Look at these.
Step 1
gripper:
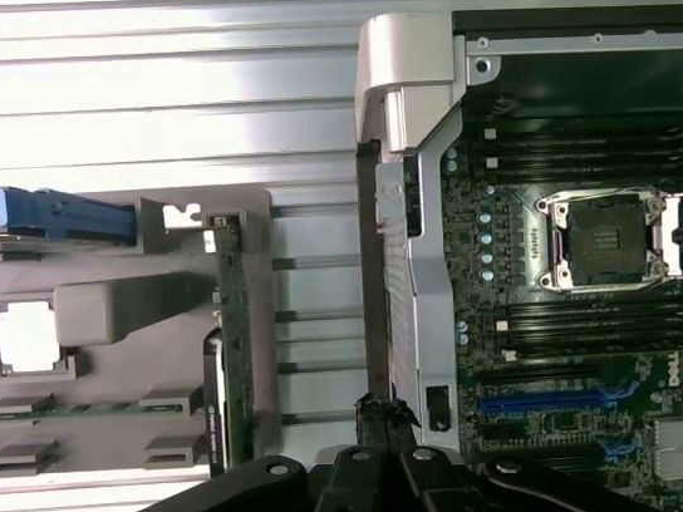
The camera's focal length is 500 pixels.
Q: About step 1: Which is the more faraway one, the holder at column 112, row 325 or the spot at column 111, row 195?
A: spot at column 111, row 195
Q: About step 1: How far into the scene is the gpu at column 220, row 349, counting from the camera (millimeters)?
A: 297
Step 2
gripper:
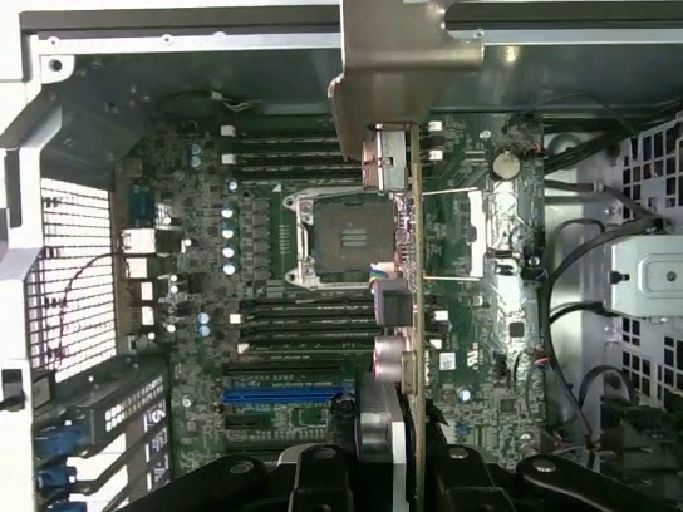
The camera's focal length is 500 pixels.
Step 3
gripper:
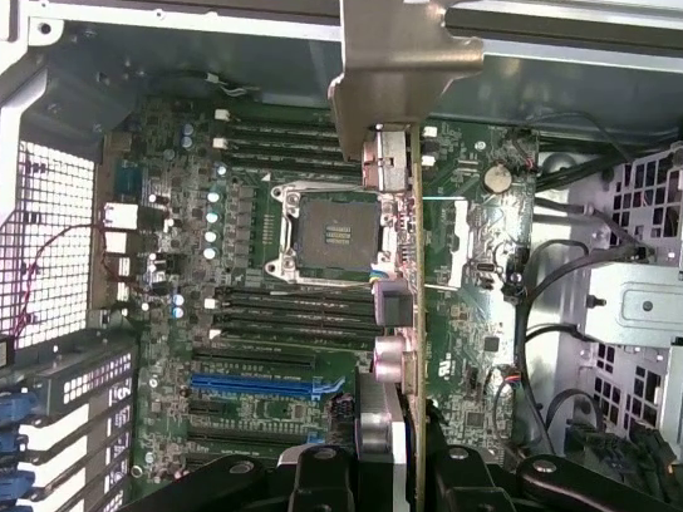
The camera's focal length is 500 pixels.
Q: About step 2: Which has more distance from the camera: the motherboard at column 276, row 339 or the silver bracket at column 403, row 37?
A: motherboard
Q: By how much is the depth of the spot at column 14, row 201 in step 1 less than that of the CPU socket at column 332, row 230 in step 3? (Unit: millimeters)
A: 147
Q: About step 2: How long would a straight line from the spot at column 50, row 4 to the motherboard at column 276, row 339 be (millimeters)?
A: 239
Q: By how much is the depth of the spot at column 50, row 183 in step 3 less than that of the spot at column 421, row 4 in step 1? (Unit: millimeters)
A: 85
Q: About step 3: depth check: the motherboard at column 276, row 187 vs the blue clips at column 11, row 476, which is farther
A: motherboard
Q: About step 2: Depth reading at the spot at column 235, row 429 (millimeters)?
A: 373
